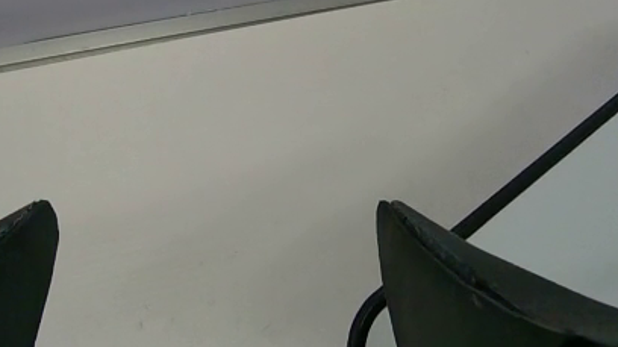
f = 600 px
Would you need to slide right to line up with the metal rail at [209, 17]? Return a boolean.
False
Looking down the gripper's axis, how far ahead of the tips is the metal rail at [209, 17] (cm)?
I'd say 37.9 centimetres.
